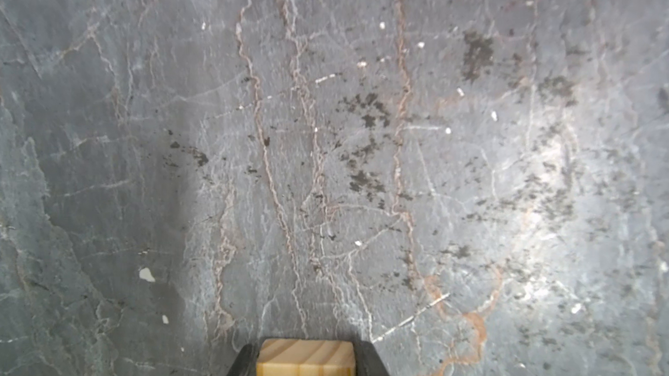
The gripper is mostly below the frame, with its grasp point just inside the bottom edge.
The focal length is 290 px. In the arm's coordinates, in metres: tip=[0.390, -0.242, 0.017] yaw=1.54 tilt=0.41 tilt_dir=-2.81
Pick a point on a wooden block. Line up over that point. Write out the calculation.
Wooden block: at (304, 369)
Spot straight below the gripper: (307, 364)
Gap right in the image ≈ 0.001 m
Gap up in the image ≈ 0.007 m
Image right, in the arm's axes = (cos(yaw), sin(yaw)) = (cos(1.54), sin(1.54)) = (0.031, 1.000)
Image up, in the arm's axes = (-sin(yaw), cos(yaw)) = (-1.000, 0.031)
Move = gap right · image right + gap up · image up = 0.001 · (0.031, 1.000) + 0.007 · (-1.000, 0.031) = (-0.007, 0.001) m
Target = tip + move = (0.390, -0.242) + (-0.007, 0.001) = (0.383, -0.241) m
Distance to move = √((-0.007)² + 0.001²) = 0.007 m
Already lined up (within 0.02 m)? 0.007 < 0.02, so yes
